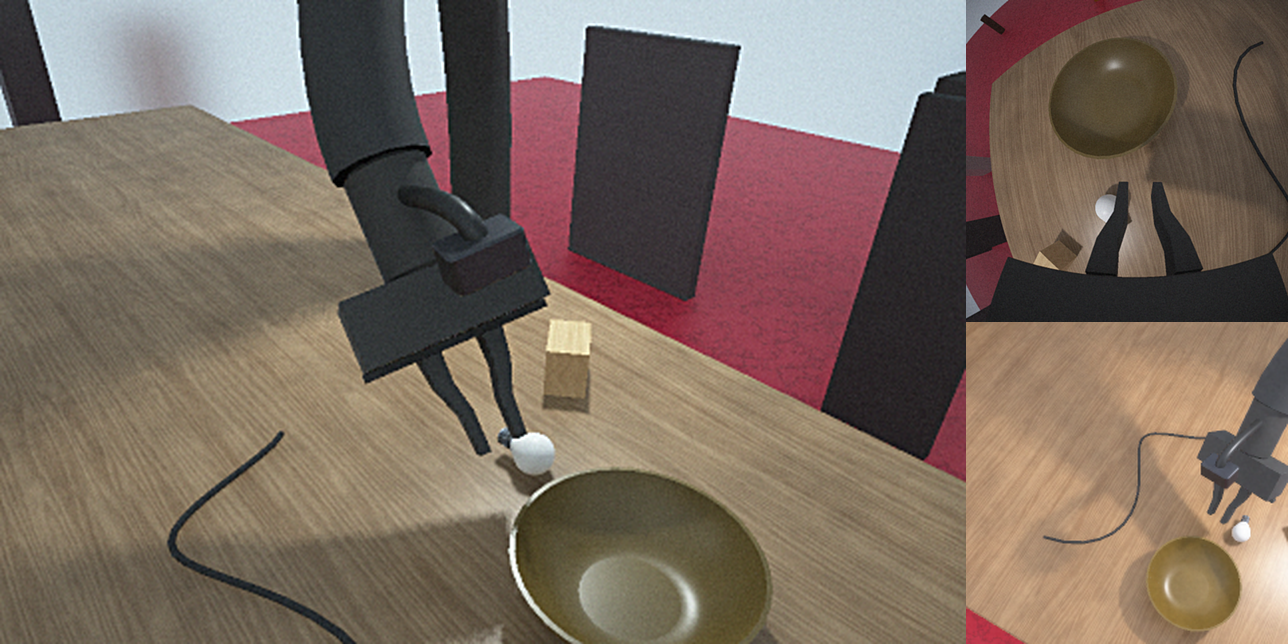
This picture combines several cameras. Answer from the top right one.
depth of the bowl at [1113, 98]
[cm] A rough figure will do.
Roughly 20 cm

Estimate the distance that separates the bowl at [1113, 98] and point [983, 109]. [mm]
Roughly 2260 mm

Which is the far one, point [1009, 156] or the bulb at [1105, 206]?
Point [1009, 156]

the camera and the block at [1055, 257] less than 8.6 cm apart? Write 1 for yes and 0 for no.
0

